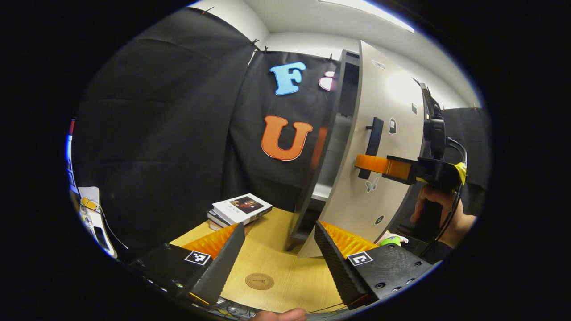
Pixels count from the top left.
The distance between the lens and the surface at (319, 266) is 16.5 inches.
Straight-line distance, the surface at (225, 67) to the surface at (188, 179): 32.2 inches.
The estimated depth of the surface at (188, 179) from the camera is 28.4 inches.
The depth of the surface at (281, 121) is 33.4 inches.
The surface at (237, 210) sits 21.5 inches from the camera.
